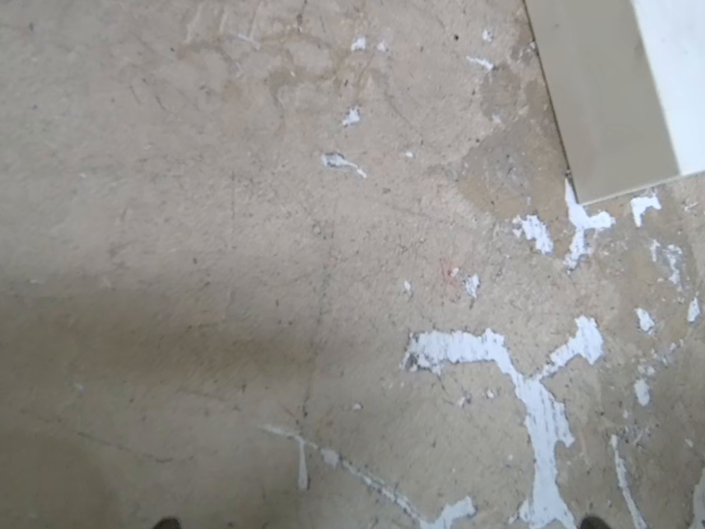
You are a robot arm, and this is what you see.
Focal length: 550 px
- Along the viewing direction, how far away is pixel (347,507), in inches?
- 5.1 inches.
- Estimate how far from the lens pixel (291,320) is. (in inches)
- 5.1 inches.
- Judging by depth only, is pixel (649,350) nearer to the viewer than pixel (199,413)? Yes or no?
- No.
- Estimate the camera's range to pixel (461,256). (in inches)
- 6.0 inches.
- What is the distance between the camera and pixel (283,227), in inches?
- 5.2 inches.
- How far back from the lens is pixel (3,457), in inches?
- 4.1 inches.
